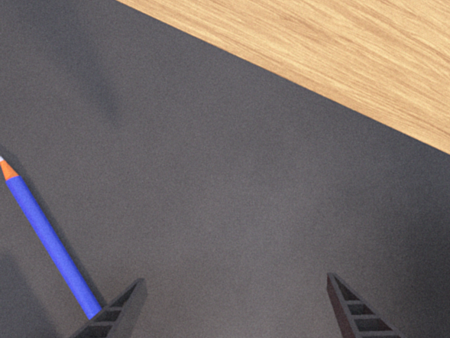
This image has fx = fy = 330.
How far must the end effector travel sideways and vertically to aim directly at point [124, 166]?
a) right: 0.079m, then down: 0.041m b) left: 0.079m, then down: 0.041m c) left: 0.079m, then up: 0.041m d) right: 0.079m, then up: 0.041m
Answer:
c
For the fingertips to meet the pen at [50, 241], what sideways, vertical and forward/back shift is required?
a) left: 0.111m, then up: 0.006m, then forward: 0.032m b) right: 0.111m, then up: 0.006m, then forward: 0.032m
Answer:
a
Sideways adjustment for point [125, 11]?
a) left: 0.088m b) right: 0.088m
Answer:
a
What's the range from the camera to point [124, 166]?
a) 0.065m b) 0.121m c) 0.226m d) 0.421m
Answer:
c
